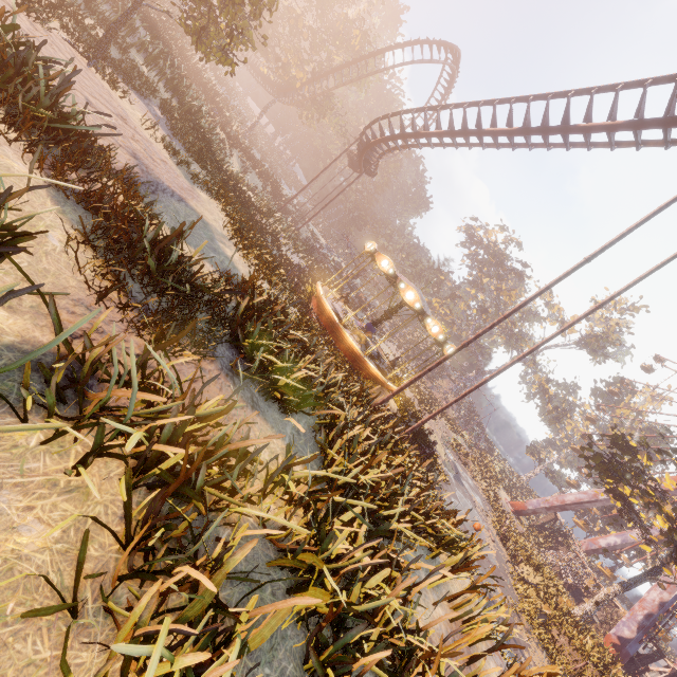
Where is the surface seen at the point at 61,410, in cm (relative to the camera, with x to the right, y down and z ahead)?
(-253, 66, 310)

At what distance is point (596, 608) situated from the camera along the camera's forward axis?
21.6 meters

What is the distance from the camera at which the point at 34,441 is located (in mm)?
2768

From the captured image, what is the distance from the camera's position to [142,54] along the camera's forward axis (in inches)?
647

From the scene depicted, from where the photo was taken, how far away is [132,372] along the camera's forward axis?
3.02 metres

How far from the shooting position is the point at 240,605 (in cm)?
334

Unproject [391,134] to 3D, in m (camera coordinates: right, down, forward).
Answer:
(3.47, -13.23, 22.00)

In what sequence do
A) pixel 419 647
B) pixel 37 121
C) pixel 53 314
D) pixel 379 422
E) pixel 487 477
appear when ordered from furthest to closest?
pixel 487 477, pixel 379 422, pixel 37 121, pixel 419 647, pixel 53 314

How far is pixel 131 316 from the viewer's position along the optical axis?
4676 millimetres

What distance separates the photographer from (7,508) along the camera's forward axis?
93.7 inches

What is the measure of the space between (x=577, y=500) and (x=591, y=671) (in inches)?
902

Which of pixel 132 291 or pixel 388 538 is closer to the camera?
pixel 132 291

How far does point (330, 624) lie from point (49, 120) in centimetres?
868

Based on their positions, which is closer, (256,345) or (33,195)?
(33,195)

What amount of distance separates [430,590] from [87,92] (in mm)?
14113

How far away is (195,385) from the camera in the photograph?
4.87m

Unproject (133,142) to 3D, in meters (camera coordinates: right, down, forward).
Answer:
(-5.49, -5.27, 9.09)

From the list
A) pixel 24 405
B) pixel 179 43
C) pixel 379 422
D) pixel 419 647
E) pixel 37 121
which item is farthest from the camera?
pixel 179 43

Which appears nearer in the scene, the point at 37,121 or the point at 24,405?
the point at 24,405

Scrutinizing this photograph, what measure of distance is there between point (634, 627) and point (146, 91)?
45945 millimetres

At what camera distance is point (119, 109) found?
9.80m

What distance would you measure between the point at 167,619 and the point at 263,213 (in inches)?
827

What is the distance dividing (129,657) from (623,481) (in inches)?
1147
